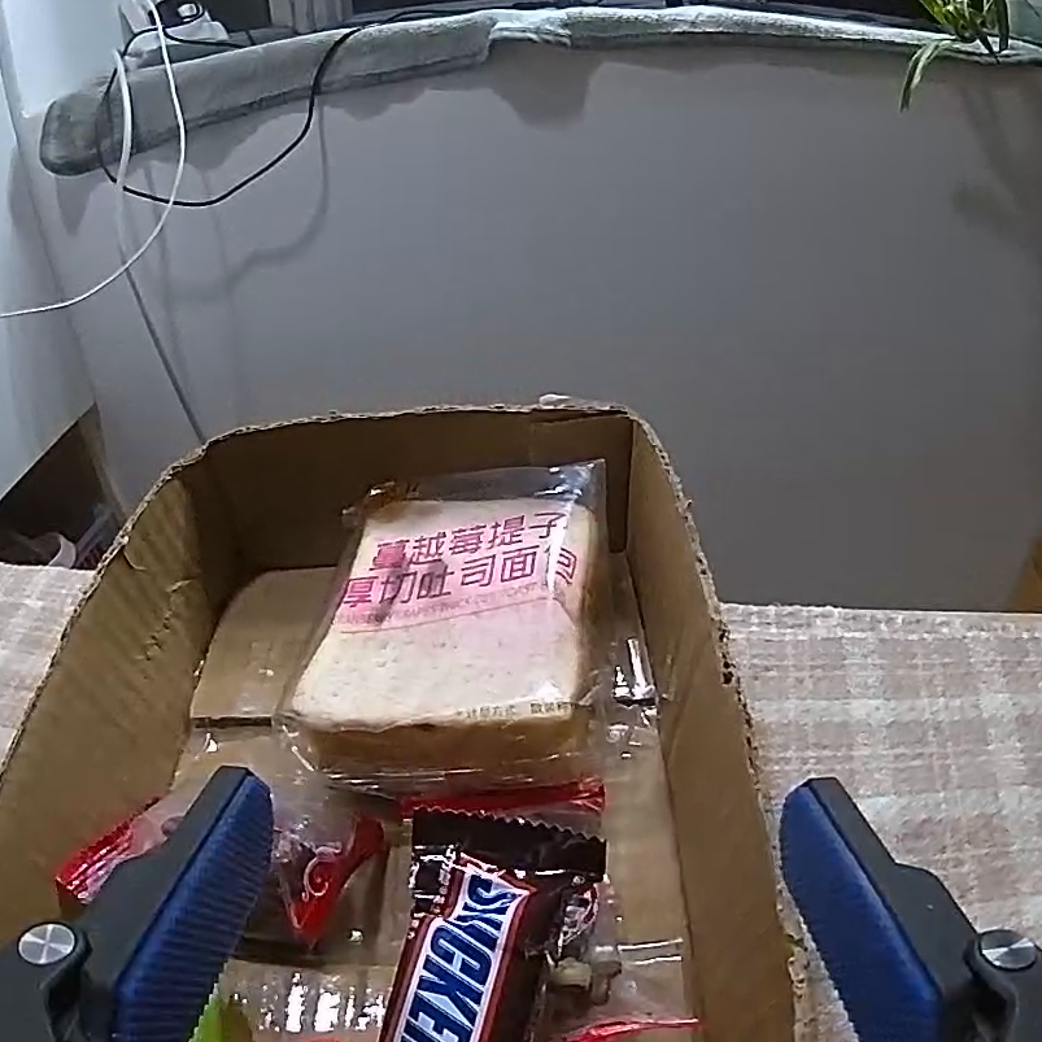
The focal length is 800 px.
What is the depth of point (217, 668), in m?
0.261
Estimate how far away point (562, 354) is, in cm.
62.9
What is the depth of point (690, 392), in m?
0.629
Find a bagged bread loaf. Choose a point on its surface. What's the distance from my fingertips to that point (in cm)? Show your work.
Where the fingertips would meet: pixel (526, 794), depth ~ 12.9 cm
Bagged bread loaf: pixel (453, 658), depth ~ 21.2 cm
Ahead = object depth - fingertip depth = 21.2 - 12.9 = 8.3 cm
Right of the fingertips ~ -1.9 cm
Down from the fingertips ~ -1.4 cm
Distance = sqrt(ahead**2 + right**2 + down**2) = sqrt(8.3**2 + (-1.9)**2 + (-1.4)**2) = 8.6 cm
